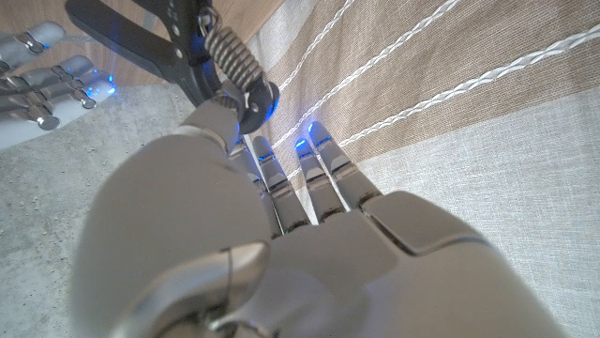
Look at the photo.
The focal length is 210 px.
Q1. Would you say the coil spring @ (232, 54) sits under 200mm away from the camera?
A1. yes

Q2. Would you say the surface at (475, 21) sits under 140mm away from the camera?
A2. no

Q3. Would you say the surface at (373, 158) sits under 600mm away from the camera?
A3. yes

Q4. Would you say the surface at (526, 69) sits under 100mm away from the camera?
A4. no

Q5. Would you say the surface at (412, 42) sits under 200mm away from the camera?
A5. no

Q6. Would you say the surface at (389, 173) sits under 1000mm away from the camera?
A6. yes

